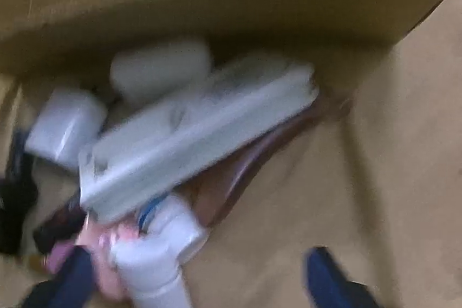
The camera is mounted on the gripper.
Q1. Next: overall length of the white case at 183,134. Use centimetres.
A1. 12.0 cm

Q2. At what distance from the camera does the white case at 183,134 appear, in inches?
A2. 5.8 in

